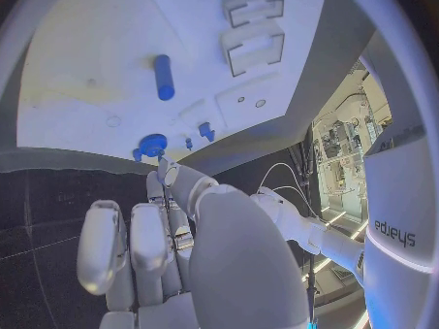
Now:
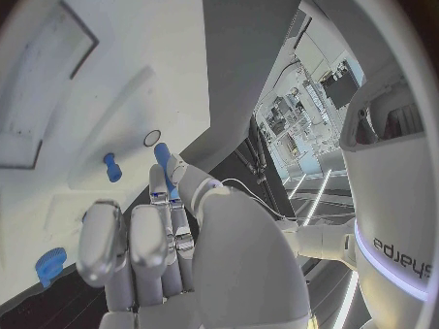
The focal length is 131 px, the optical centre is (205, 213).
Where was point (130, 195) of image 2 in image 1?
[222, 133]
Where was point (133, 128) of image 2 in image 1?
[256, 93]
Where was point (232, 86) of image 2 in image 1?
[304, 96]
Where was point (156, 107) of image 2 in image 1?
[269, 89]
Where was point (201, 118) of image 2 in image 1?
[282, 107]
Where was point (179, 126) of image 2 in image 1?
[271, 105]
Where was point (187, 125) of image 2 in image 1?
[274, 107]
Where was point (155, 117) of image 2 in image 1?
[266, 94]
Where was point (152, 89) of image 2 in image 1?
[273, 81]
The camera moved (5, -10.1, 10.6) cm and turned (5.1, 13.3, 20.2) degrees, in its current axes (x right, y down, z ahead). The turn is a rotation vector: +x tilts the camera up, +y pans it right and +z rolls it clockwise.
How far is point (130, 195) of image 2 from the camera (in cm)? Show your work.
Same point in image 1: (222, 133)
Lens distortion: too large to triangulate
Depth ≈ 20.7 cm
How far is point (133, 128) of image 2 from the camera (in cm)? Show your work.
Same point in image 1: (256, 93)
Lens distortion: too large to triangulate
Depth ≈ 10.0 cm
